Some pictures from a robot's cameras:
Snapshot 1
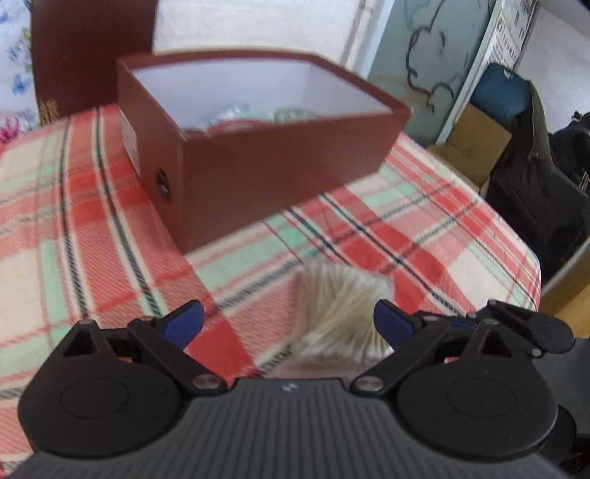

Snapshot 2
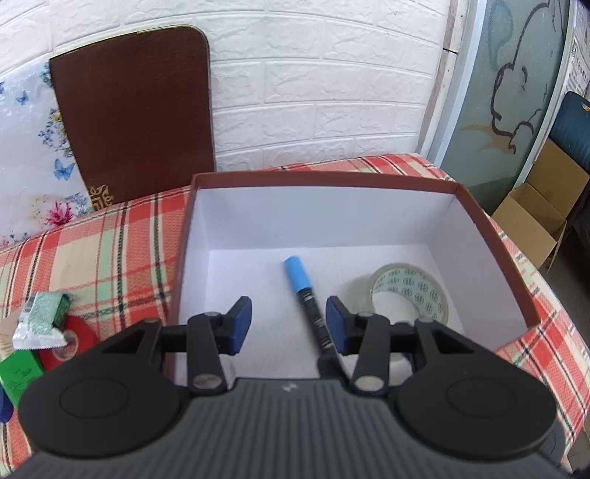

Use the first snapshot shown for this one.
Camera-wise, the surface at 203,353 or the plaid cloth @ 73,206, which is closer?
surface at 203,353
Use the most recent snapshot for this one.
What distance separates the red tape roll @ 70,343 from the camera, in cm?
19.4
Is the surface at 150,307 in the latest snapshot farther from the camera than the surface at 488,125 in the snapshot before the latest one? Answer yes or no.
No.
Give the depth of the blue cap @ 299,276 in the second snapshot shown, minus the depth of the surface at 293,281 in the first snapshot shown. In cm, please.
5.7
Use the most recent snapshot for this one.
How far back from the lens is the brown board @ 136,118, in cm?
29.8
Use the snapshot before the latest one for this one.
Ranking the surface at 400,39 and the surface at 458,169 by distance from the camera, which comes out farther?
surface at 458,169
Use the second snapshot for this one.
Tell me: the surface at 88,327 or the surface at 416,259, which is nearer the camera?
surface at 88,327
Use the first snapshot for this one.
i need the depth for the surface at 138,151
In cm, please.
20.5
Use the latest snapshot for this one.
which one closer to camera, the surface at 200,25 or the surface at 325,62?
surface at 200,25
